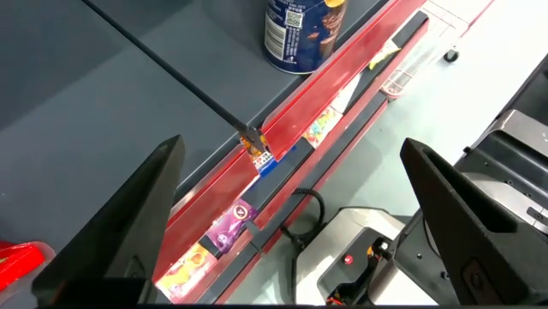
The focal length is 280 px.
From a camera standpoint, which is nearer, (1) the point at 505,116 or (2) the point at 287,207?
(1) the point at 505,116

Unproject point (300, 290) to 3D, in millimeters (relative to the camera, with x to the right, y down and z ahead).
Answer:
(86, 394, 854)

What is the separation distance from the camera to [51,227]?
0.18 m

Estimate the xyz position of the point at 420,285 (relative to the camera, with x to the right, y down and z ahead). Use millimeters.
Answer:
(165, 138, 312)

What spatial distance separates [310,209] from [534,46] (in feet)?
6.02

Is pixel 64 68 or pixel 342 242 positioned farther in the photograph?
pixel 342 242

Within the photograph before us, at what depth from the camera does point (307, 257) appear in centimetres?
89.5

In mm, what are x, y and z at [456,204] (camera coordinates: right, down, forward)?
(58, 14, 89)

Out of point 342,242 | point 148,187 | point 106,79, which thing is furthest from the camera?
point 342,242

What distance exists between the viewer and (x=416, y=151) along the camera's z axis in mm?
113

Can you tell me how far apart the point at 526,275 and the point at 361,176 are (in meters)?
1.21

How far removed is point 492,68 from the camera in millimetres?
1616

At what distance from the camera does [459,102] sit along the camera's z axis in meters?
1.48

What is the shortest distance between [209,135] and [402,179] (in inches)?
48.17

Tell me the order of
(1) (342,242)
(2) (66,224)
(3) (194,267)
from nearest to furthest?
(2) (66,224)
(3) (194,267)
(1) (342,242)

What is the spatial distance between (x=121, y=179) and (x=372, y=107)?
123.0cm

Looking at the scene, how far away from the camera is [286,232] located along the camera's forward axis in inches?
39.51

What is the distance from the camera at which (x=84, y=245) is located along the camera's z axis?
2.80 inches

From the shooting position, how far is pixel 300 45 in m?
0.22

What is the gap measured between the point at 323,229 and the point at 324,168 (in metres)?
0.26

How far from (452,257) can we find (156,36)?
271mm

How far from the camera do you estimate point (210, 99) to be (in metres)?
0.23

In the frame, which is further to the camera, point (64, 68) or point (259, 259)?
point (259, 259)
